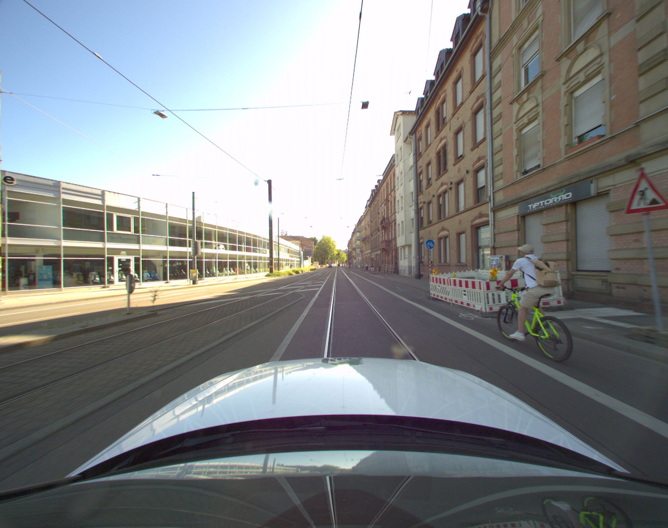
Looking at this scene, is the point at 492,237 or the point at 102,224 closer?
the point at 492,237

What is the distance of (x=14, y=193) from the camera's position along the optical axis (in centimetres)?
1547

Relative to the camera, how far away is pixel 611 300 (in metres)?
7.20

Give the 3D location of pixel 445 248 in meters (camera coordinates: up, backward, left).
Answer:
(1.03, -18.57, -7.95)

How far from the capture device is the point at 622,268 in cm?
699

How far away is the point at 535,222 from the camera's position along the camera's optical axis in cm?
1037

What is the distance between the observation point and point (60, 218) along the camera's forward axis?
16.5 m

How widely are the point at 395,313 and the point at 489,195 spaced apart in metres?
9.40

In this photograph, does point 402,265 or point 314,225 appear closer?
point 402,265

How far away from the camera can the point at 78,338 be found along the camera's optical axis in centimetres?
519

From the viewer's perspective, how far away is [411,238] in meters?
26.7

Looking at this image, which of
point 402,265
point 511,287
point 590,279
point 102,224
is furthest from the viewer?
point 402,265

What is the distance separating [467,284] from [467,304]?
662 mm

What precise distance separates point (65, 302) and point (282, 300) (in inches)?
450

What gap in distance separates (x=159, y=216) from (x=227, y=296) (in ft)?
52.7

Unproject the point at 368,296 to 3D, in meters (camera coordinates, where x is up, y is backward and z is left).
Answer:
(-1.51, -11.19, -1.36)

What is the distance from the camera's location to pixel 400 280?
20242 mm

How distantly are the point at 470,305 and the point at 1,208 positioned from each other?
23.9m

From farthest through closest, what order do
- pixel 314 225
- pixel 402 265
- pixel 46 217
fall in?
1. pixel 314 225
2. pixel 402 265
3. pixel 46 217

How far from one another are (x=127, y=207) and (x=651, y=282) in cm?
2824

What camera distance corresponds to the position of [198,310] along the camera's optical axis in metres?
8.29

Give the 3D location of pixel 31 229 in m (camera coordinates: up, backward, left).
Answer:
(2.09, -16.21, 19.95)

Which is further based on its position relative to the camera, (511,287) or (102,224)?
(102,224)
